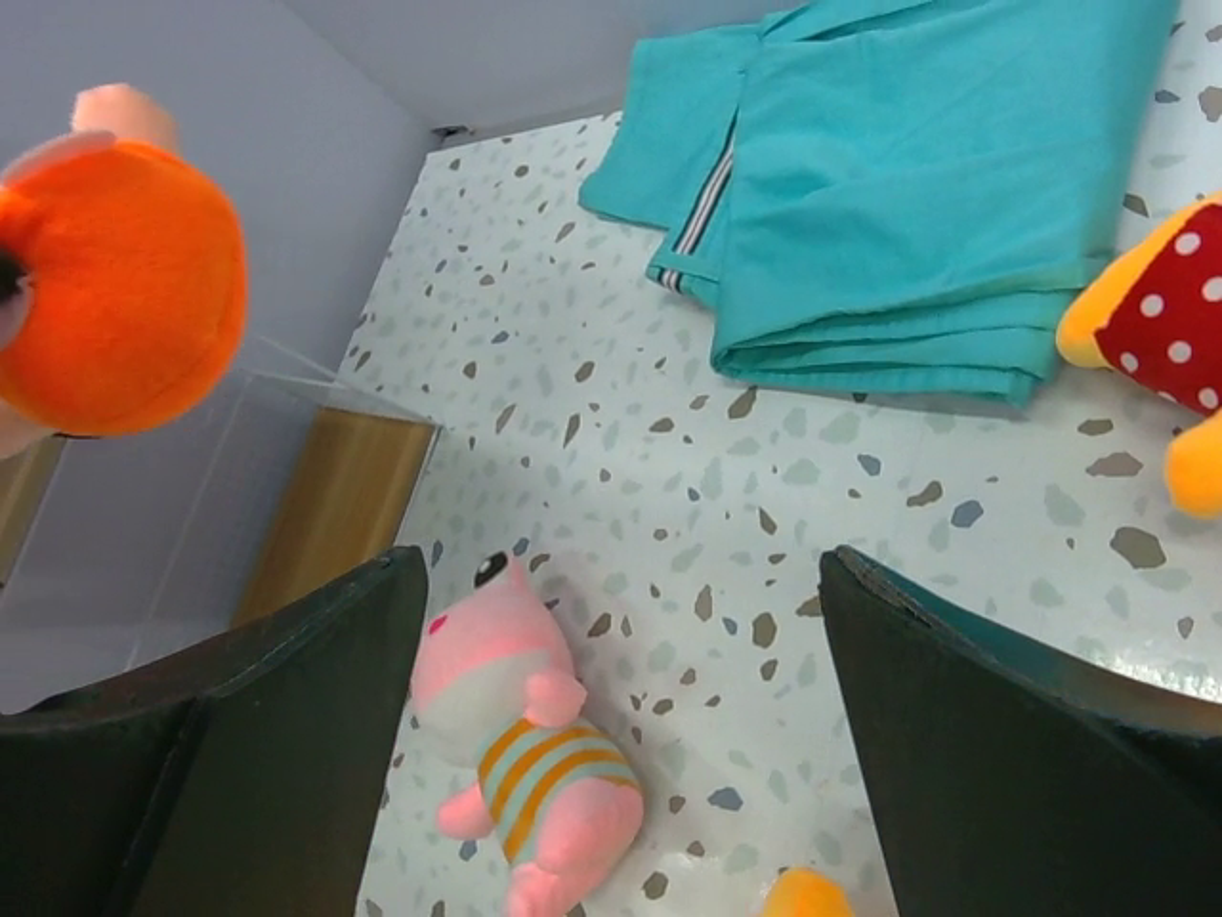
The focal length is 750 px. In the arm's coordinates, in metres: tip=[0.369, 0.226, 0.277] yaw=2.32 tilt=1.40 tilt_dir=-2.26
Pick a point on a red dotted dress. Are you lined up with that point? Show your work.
Red dotted dress: at (1159, 339)
Going straight down, the gripper lands at: (957, 725)
Error right in the image ≈ 0.115 m
Error up in the image ≈ 0.122 m
Image right, in the arm's axes = (cos(yaw), sin(yaw)) = (cos(2.32), sin(2.32)) = (-0.681, 0.732)
Image up, in the arm's axes = (-sin(yaw), cos(yaw)) = (-0.732, -0.681)
Move = error right * image right + error up * image up = 0.115 * (-0.681, 0.732) + 0.122 * (-0.732, -0.681) = (-0.168, 0.001) m
New position = tip + move = (0.369, 0.226) + (-0.168, 0.001) = (0.201, 0.227) m
Length of the move = sqrt((-0.168)^2 + 0.001^2) = 0.168 m
Lined up (within 0.02 m)? 0.168 >= 0.02, so no
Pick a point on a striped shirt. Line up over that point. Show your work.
Striped shirt: at (527, 763)
Going straight down, the gripper lands at: (957, 725)
Error right in the image ≈ -0.198 m
Error up in the image ≈ -0.010 m
Image right, in the arm's axes = (cos(yaw), sin(yaw)) = (cos(2.32), sin(2.32)) = (-0.681, 0.732)
Image up, in the arm's axes = (-sin(yaw), cos(yaw)) = (-0.732, -0.681)
Move = error right * image right + error up * image up = -0.198 * (-0.681, 0.732) + (-0.010) * (-0.732, -0.681) = (0.142, -0.138) m
New position = tip + move = (0.369, 0.226) + (0.142, -0.138) = (0.511, 0.088) m
Length of the move = sqrt(0.142^2 + (-0.138)^2) = 0.198 m
Lined up before the move (within 0.02 m)? 0.198 >= 0.02, so no
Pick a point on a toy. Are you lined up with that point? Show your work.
Toy: at (121, 239)
Going straight down, the gripper lands at: (957, 725)
Error right in the image ≈ -0.126 m
Error up in the image ≈ 0.102 m
Image right, in the arm's axes = (cos(yaw), sin(yaw)) = (cos(2.32), sin(2.32)) = (-0.681, 0.732)
Image up, in the arm's axes = (-sin(yaw), cos(yaw)) = (-0.732, -0.681)
Move = error right * image right + error up * image up = -0.126 * (-0.681, 0.732) + 0.102 * (-0.732, -0.681) = (0.011, -0.162) m
New position = tip + move = (0.369, 0.226) + (0.011, -0.162) = (0.380, 0.064) m
Length of the move = sqrt(0.011^2 + (-0.162)^2) = 0.162 m
Lined up (within 0.02 m)? 0.162 >= 0.02, so no
